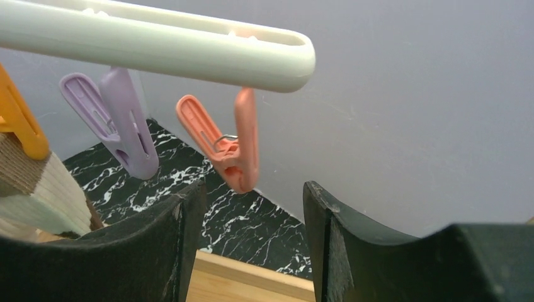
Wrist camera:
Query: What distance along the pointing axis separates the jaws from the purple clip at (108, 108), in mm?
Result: around 6 mm
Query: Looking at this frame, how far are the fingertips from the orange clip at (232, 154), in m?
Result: around 0.026 m
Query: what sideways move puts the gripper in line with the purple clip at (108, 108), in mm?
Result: left: 59 mm
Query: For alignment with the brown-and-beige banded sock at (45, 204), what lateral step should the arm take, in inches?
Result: left: 4.2 in
